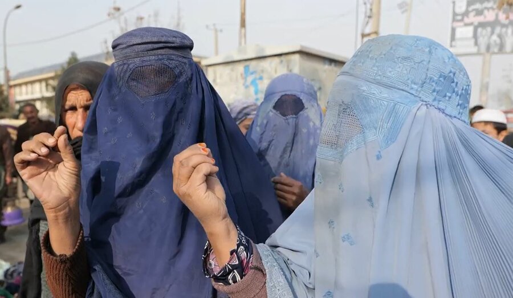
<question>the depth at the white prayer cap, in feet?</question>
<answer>around 10.7 feet</answer>
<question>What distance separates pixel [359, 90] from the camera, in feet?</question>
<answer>around 5.1 feet</answer>
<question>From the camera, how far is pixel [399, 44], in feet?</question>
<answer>around 5.1 feet</answer>
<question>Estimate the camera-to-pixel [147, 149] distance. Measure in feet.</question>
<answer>around 5.8 feet</answer>
